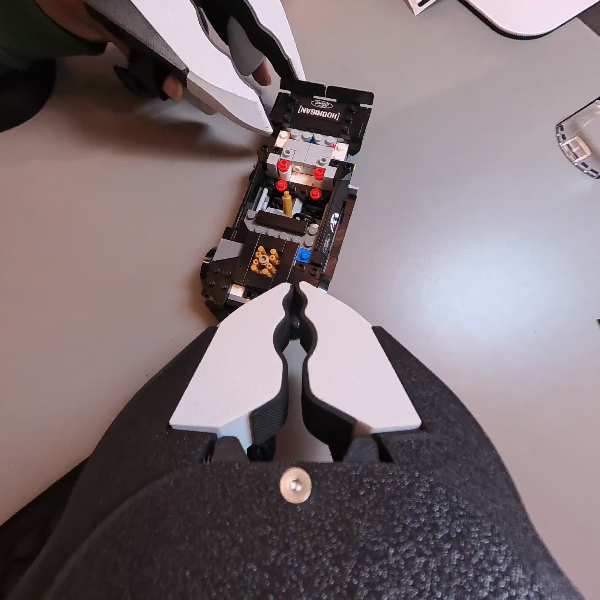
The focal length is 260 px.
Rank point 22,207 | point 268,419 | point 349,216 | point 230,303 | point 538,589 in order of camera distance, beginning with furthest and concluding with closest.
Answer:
1. point 22,207
2. point 349,216
3. point 230,303
4. point 268,419
5. point 538,589

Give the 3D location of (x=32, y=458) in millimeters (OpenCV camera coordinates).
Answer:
(-171, 101, 163)

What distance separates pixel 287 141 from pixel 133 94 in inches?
6.25

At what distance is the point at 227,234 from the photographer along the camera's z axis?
16.1 cm

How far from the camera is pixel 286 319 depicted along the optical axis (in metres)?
0.103

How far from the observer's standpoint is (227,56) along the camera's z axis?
153 mm

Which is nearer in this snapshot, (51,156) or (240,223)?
(240,223)

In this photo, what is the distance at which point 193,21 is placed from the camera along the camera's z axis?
14.4 centimetres

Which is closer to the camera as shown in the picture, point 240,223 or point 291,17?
point 240,223

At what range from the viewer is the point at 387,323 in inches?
6.61

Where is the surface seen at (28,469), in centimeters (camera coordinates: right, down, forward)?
(-17.2, 10.7, 16.2)

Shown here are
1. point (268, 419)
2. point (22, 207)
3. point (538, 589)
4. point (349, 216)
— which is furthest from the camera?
point (22, 207)

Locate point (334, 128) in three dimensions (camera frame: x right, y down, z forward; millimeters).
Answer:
(22, -111, 171)

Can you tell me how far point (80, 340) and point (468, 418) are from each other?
22.5 cm

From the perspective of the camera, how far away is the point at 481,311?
0.543ft

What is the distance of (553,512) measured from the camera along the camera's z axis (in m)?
0.140

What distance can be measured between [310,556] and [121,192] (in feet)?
0.813

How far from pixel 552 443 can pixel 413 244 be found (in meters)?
0.137

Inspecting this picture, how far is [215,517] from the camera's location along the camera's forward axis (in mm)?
45

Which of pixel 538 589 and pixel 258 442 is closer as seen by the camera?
pixel 538 589

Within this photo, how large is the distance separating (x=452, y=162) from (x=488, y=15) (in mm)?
134

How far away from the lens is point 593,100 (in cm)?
17.8

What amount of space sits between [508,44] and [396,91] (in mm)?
95
